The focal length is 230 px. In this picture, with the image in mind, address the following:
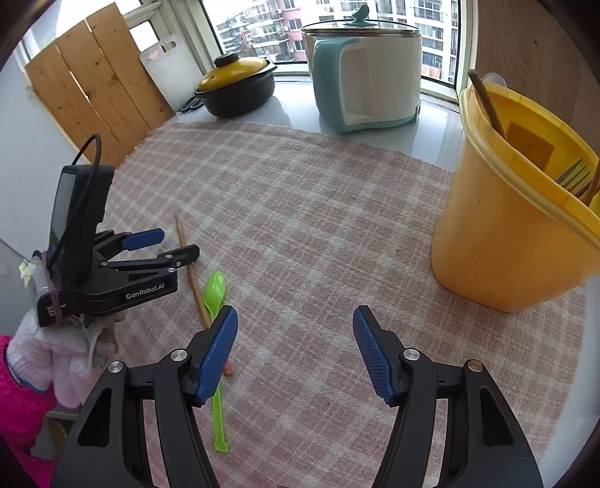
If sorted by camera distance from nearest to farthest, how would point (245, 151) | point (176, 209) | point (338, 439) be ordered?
point (338, 439)
point (176, 209)
point (245, 151)

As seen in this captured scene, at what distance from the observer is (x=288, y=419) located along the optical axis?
0.475 ft

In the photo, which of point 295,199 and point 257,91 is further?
point 257,91

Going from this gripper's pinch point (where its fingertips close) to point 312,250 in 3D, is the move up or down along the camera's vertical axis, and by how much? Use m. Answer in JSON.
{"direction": "up", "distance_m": 0.036}

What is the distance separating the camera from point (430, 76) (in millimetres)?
303

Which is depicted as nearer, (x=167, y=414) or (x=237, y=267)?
(x=167, y=414)

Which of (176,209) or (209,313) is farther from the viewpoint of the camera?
(176,209)

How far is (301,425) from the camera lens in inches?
5.54

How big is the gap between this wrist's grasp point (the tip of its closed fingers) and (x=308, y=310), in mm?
60

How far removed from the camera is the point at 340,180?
245mm

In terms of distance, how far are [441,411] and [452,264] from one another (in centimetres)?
11.7

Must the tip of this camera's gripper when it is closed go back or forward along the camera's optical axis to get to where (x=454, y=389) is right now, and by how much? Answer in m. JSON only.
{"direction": "back", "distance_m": 0.071}

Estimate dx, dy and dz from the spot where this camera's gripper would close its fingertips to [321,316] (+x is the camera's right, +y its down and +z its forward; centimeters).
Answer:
(2.0, 1.8, 5.2)

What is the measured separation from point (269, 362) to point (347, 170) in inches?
8.46

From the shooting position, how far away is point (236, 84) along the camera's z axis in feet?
1.03

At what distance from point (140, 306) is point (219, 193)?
17.3 centimetres

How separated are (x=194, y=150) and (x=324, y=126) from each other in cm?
22.5

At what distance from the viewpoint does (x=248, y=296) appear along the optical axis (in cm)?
20.3

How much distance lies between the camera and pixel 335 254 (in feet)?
0.67

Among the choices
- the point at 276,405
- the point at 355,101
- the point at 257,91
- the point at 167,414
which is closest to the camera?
the point at 167,414

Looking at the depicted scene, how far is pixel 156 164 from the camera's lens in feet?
1.21

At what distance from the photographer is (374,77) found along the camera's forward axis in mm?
206

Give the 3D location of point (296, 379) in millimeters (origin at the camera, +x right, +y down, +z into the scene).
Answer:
(1, 101, 160)

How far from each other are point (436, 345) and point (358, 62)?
0.29 meters

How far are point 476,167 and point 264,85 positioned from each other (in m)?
0.40

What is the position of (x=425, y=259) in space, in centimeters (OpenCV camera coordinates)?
(11.6, 0.8, 18.3)

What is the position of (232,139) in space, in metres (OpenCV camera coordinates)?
(-0.103, -0.182, 0.339)
